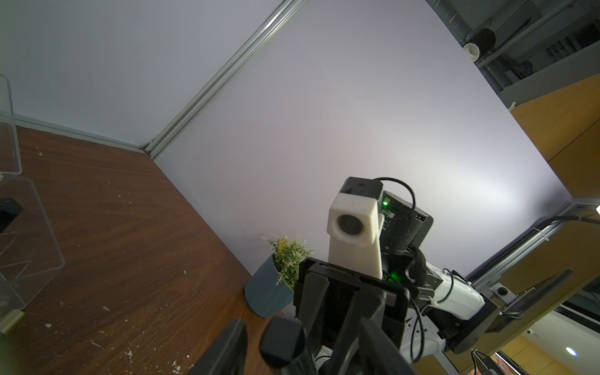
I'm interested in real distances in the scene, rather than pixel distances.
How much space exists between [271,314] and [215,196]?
37.7cm

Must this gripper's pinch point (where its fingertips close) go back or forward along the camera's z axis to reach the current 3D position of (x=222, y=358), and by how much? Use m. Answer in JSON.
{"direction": "back", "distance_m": 0.028}

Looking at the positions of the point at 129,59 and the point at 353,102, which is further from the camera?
the point at 353,102

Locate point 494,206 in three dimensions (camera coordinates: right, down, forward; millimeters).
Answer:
(581, 5, 632)

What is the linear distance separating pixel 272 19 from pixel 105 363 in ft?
2.561

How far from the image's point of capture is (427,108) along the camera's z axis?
62.5cm

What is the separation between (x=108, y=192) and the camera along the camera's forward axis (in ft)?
1.397

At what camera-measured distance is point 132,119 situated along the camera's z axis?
0.558 m

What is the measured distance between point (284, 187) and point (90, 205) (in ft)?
1.455

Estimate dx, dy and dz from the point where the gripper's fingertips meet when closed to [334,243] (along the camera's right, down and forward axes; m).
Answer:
(0.031, -0.016, 0.097)

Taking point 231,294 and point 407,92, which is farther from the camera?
point 407,92

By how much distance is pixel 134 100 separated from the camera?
52.3 centimetres

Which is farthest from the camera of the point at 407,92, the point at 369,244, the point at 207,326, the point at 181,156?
the point at 181,156

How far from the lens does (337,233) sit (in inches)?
6.62

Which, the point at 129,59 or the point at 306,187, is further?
the point at 306,187

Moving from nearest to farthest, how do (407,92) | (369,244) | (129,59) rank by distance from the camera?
(369,244)
(129,59)
(407,92)

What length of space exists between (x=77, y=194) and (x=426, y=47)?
0.892 metres

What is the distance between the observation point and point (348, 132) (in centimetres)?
64.6

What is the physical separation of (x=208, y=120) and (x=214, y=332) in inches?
22.07

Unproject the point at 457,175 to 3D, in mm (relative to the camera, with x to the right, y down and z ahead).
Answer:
(472, -79, 634)

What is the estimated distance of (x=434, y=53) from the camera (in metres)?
0.611

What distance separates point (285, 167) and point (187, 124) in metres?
0.338

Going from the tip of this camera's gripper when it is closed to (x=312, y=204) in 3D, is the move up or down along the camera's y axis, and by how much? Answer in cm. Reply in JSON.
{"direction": "up", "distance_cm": 4.8}

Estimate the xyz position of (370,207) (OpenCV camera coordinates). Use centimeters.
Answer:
(5.1, 0.3, 15.3)

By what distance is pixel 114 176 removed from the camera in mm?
474

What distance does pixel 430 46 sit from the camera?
24.00 inches

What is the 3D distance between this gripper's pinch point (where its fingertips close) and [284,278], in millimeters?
438
